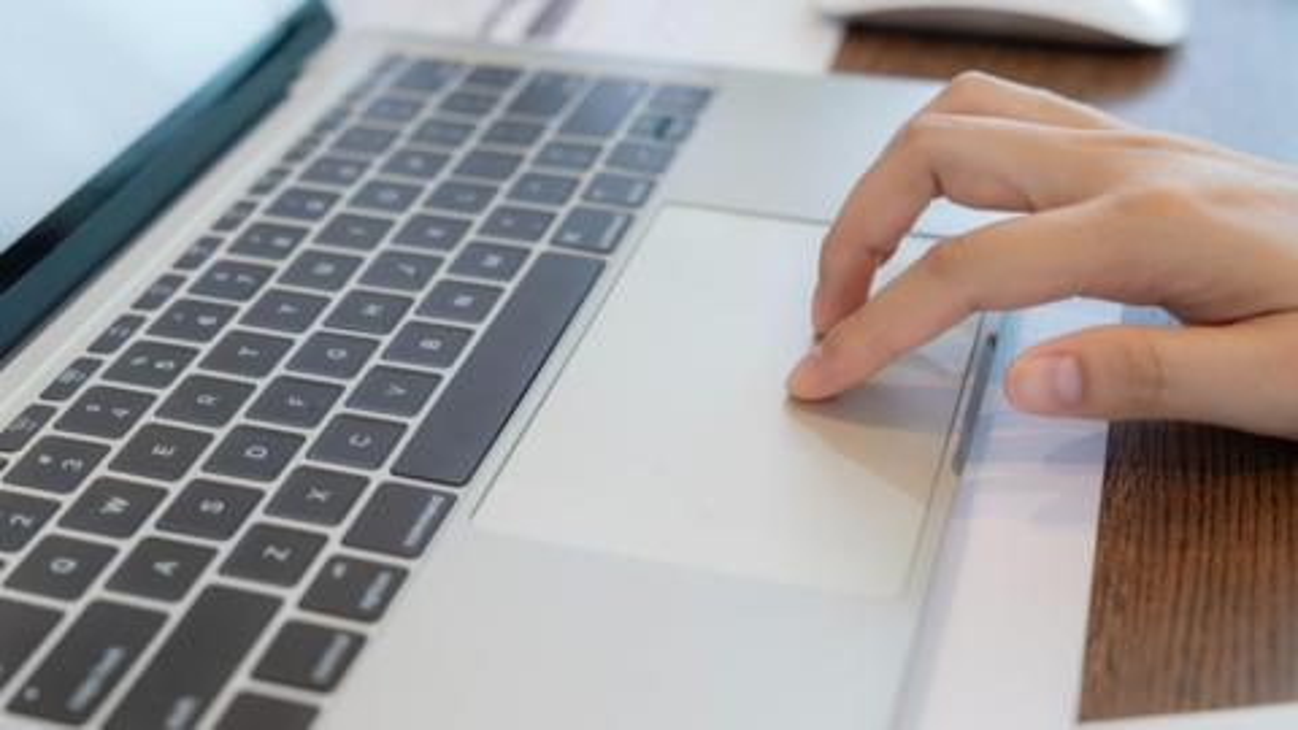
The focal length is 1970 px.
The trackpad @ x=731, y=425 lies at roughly four hundred fifteen millimetres from the camera.
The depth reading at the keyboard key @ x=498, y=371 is four hundred thirty-five millimetres.
